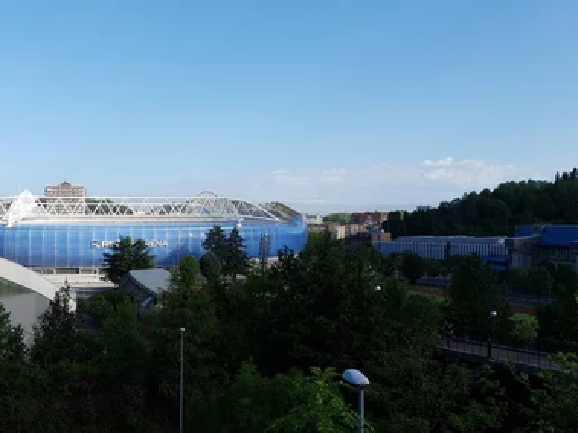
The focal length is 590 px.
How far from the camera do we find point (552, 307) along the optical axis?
88.8 feet

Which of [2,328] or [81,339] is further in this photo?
[81,339]

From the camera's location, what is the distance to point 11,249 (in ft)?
227

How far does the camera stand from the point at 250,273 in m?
24.4

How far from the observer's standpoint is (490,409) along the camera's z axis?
12590 mm

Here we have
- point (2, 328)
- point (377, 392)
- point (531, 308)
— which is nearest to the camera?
point (377, 392)

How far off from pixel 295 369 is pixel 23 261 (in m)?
64.2

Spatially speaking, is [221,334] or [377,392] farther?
[221,334]

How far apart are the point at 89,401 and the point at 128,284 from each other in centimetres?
2898

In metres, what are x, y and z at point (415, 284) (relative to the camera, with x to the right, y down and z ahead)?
(13.90, 7.56, 67.51)

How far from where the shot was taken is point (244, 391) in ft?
42.2

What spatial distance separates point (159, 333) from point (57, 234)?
5971cm

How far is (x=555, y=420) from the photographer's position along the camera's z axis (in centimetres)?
738

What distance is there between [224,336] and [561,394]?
11.7 m

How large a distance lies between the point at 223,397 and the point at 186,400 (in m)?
3.01

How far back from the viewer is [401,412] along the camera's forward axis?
13.5m

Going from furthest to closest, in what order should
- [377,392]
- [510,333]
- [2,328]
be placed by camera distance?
[510,333], [2,328], [377,392]

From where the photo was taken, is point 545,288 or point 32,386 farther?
point 545,288

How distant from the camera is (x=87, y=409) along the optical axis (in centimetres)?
1548

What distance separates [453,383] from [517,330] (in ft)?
51.9

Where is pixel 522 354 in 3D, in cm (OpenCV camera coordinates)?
(839, 501, 2247)

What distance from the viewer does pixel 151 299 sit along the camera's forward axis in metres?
35.8

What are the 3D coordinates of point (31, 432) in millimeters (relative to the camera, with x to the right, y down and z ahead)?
(-5879, 4939, 12884)
